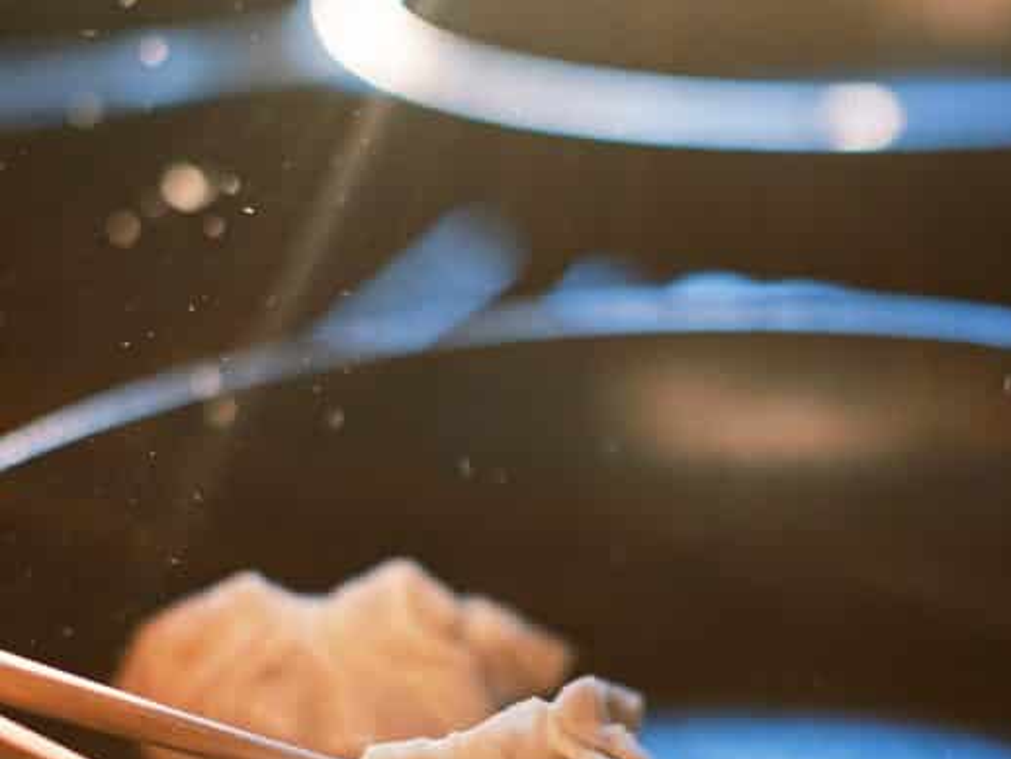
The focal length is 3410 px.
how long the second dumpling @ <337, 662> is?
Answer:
0.086 meters
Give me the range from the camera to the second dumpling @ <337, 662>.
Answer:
0.649 meters
